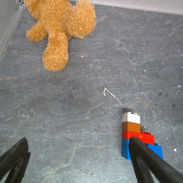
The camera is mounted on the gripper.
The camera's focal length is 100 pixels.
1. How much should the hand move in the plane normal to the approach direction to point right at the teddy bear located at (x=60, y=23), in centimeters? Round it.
left: 6 cm, then up: 11 cm
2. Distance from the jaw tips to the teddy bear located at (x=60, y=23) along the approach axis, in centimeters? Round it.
29 cm
